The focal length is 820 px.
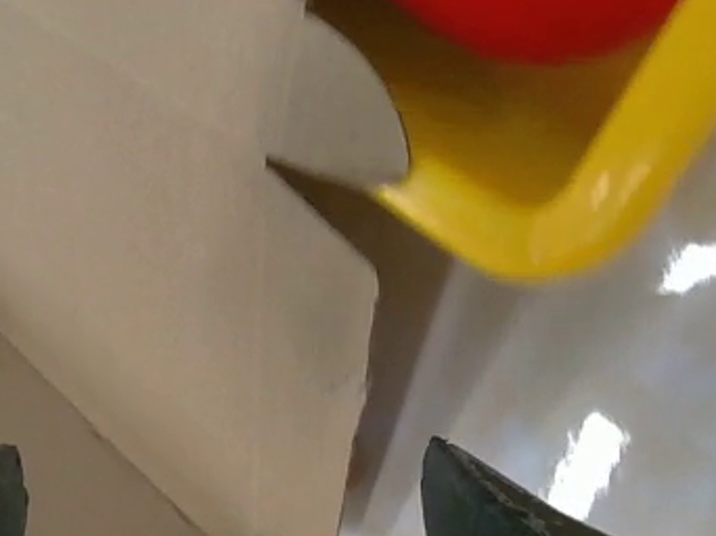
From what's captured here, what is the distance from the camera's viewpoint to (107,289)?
238 millimetres

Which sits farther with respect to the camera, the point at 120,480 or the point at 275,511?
the point at 120,480

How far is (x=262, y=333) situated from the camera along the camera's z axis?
19.1 centimetres

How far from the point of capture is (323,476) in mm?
202

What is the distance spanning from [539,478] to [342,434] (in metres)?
0.052

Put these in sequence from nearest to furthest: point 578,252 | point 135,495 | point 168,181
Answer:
point 578,252, point 168,181, point 135,495

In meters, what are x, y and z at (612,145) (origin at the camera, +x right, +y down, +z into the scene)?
(0.035, -0.017, 0.123)

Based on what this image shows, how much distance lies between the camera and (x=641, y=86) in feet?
0.394

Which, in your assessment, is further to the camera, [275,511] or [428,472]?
[275,511]

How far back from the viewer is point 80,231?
9.16 inches

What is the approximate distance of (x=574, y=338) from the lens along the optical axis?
0.645 ft

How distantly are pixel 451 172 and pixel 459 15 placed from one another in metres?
0.028

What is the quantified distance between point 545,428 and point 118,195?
12.1 cm

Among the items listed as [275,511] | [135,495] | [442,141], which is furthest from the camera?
[135,495]

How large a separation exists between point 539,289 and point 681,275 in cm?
3.1

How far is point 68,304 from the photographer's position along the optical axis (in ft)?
0.865

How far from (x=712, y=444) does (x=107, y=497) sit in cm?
20.1

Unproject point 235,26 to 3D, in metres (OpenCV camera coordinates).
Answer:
(-0.023, -0.044, 0.154)

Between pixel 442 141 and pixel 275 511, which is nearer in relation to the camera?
pixel 442 141

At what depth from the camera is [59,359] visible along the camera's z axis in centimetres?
29.5

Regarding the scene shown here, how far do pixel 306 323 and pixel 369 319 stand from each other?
0.063ft

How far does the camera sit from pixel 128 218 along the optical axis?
20.9cm

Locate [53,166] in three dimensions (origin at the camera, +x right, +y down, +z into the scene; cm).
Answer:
(-8.6, -2.9, 22.7)
